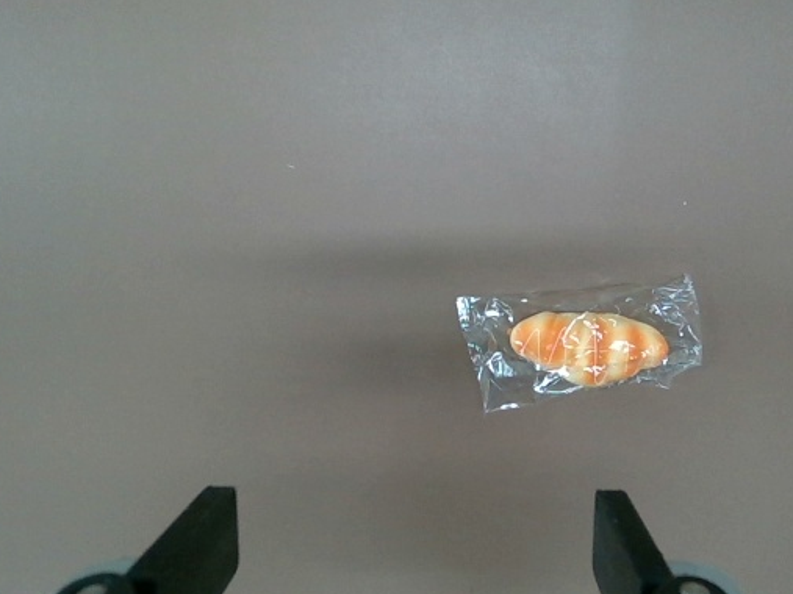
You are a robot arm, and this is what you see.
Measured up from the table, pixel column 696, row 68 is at 0.0 cm.
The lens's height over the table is 51.9 cm.
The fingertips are 37.0 cm off the table.
